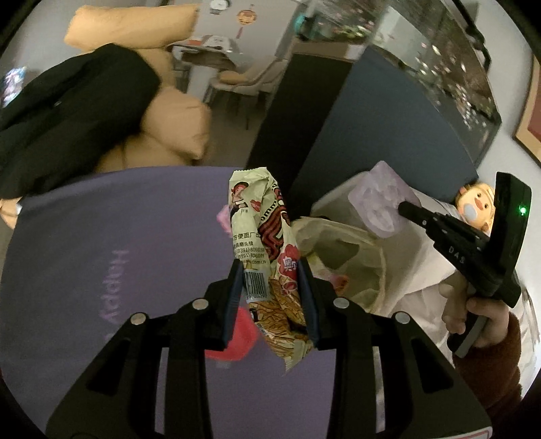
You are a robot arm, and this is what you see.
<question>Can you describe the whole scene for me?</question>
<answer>A black gripper in the foreground holds a crumpled printed wrapper over a dark table, with something red and a clear plastic bag behind it. On the right, a person's hand holds a second black gripping device near a crumpled piece of clear plastic. Tan cushions with dark fabric draped over them are at the upper left, and clear bottles stand at the upper right.</answer>
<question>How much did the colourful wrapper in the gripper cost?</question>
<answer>The photo can't tell me what it cost.</answer>
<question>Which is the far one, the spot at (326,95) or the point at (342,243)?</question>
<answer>The point at (342,243)</answer>
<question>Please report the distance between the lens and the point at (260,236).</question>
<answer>~12.7 cm</answer>
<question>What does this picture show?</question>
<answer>Black gripper jaws hold a crumpled, colourful wrapper above a dark table, while a hand on the right holds another black gripping tool with a clear, crumpled piece of plastic.</answer>
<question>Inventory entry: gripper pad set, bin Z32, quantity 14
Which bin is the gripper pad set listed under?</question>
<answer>Bin Z32</answer>
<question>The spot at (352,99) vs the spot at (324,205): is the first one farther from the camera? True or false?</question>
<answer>False</answer>
